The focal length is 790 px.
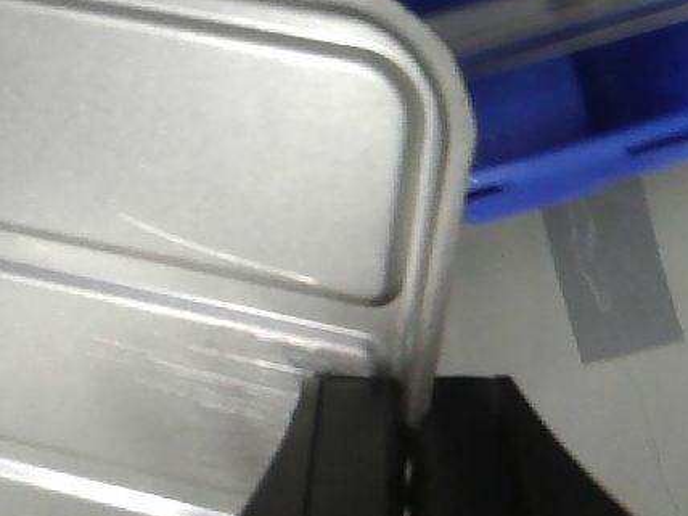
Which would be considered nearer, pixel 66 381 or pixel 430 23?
pixel 66 381

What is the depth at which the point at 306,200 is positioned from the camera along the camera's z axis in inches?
4.77

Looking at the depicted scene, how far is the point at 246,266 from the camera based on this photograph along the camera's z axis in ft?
0.41

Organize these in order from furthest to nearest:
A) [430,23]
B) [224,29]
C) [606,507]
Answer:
[430,23], [224,29], [606,507]

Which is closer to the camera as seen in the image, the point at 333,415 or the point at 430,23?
the point at 333,415

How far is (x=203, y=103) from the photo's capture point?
0.385 ft

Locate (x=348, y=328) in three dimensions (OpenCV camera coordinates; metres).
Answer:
(0.001, 0.011, 0.124)

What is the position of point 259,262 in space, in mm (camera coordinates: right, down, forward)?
(-13, 1, 125)

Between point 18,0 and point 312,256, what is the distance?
0.06 metres

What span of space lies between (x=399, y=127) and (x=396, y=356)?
0.03 metres

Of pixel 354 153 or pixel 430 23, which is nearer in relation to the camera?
pixel 354 153

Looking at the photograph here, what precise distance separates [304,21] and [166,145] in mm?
28

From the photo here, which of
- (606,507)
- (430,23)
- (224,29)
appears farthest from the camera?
(430,23)

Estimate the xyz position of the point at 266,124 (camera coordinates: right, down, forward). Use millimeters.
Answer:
(-11, -20, 117)

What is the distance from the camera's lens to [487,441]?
0.09m

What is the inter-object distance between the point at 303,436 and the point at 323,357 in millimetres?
29

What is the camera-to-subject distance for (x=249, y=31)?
0.371 feet

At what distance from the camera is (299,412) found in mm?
105

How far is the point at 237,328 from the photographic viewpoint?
13.0 centimetres

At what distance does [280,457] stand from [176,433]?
53 millimetres

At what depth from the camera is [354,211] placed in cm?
12.1

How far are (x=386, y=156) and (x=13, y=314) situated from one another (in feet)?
0.23

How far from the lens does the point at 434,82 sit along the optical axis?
0.375 ft
